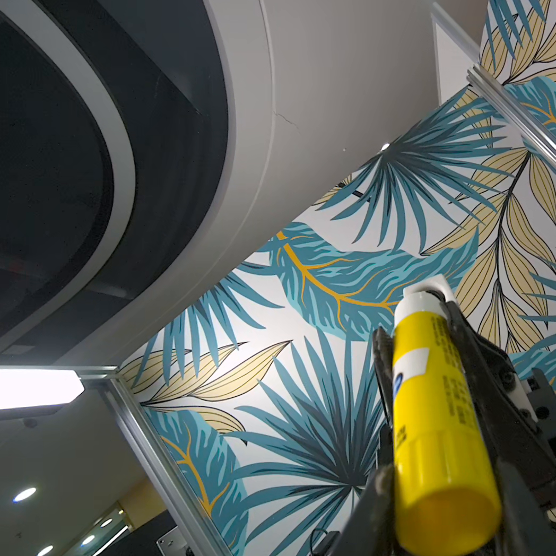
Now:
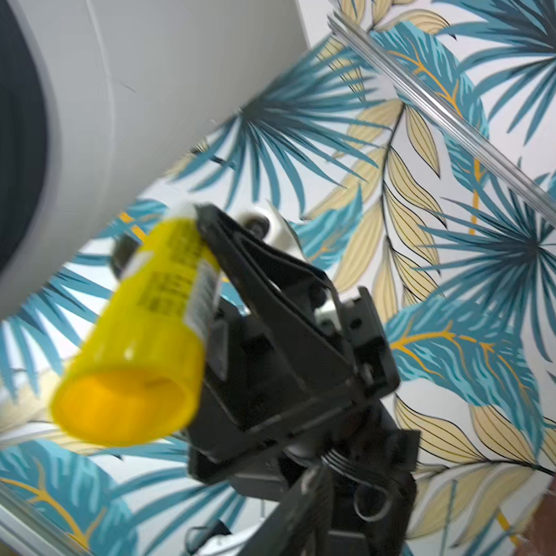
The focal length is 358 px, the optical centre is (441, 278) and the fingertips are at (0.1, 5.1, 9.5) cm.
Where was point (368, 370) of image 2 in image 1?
out of view
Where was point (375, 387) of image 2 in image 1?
out of view
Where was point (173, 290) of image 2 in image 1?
[463, 398]
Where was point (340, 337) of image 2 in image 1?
[540, 431]
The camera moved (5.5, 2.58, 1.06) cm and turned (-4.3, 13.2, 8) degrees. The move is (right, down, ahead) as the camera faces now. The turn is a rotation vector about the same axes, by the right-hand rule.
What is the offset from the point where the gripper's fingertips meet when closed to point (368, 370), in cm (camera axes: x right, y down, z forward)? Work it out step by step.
Match in image 1: out of view, so can't triangulate
Depth ≈ 17.8 cm
Right of the camera ≈ -3.6 cm
Down from the camera ≈ 4.2 cm
Offset = (right, down, depth) - fingertips = (-3.6, 4.2, 17.8) - (0.1, 5.1, 9.5) = (-3.7, -0.9, 8.3) cm
Between the fingers? no
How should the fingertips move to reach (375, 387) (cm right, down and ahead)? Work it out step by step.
Match in image 1: out of view, so can't triangulate
Depth ≈ 17.7 cm
Right of the camera ≈ -3.3 cm
Down from the camera ≈ 5.0 cm
Offset = (right, down, depth) - fingertips = (-3.3, 5.0, 17.7) - (0.1, 5.1, 9.5) = (-3.4, -0.1, 8.2) cm
Between the fingers? no
